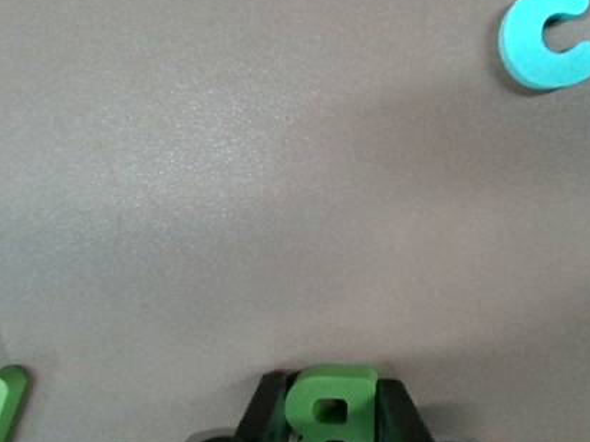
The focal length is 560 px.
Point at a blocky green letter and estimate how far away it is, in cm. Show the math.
Pixel: (329, 405)
Endpoints: (288, 423), (373, 425)
Apparent size = sqrt((373 - 288)^2 + (425 - 423)^2) = 85 px
True size ≈ 2.3 cm
Distance from the camera = focal length * true size / apparent size = 560 * 2.3 / 85 = 15.2 cm
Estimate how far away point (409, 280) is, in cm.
15.0
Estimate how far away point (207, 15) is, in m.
0.146
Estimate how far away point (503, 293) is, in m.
0.149
